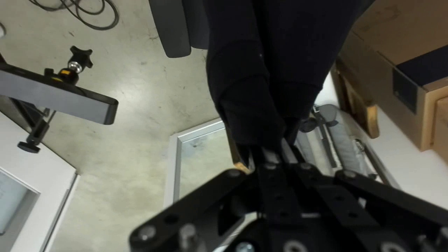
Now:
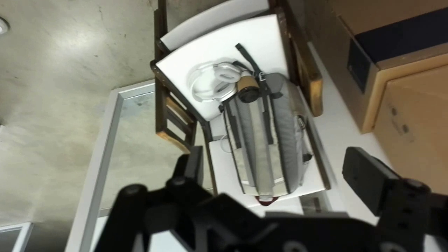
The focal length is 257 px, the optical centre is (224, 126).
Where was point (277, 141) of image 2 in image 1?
[340, 164]
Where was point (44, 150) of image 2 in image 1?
[110, 196]
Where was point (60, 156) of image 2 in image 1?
[123, 200]
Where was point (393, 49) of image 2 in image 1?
[437, 72]
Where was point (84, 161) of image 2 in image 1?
[143, 204]
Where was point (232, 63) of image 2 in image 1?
hidden
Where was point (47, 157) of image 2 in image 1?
[112, 202]
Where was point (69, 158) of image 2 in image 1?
[130, 202]
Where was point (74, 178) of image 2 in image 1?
[133, 222]
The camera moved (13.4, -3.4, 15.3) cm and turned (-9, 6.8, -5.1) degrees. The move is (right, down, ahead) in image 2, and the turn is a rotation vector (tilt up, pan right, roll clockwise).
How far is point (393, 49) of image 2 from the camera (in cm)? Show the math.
Same point in image 1: (437, 72)
Lens distortion: small
Without the rotation = (437, 72) rotated by (9, -6.8, 5.1) degrees = (402, 52)
Parallax in x = 402 - 393 = 9 px, too small to triangulate
Depth by eye ≈ 78.2 cm
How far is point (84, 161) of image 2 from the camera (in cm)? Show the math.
Same point in image 1: (143, 204)
Lens distortion: small
Without the rotation = (143, 204) rotated by (9, -6.8, 5.1) degrees = (106, 155)
Parallax in x = 106 - 84 = 22 px
Pixels from centre = 106 - 224 = -118 px
Depth = (focal length * move right - pixels from centre * move ahead) / parallax = (257 * 13.4 - (-118) * 15.3) / 22 = (3443.8 - (-1805.4)) / 22 = 5249.2 / 22 = 238.6 cm
